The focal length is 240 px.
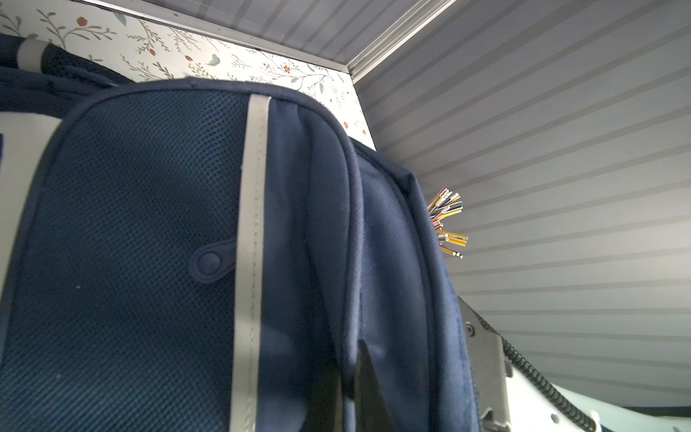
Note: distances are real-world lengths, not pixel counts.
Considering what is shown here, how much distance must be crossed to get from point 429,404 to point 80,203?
0.515 feet

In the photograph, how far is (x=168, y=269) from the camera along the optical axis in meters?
0.095

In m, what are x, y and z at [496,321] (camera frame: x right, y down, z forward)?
(0.416, 0.271, 0.667)

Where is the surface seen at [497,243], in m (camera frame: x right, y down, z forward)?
(0.386, 0.064, 0.615)

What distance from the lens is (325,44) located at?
577mm

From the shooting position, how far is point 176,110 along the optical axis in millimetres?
110

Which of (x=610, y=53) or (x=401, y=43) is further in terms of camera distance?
(x=401, y=43)

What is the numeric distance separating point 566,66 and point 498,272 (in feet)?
1.446

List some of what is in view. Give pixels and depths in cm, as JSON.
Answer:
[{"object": "student bag", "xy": [130, 224], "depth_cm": 9.8}]

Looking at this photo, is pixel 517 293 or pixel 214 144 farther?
pixel 517 293

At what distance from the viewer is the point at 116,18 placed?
0.960ft

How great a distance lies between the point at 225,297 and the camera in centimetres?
9.5

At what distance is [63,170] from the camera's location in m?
0.100

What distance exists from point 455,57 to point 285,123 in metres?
0.618

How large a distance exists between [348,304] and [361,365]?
0.059ft

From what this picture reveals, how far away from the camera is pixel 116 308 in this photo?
0.089 metres

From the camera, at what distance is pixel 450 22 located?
0.555 metres

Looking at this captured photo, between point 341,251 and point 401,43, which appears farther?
point 401,43
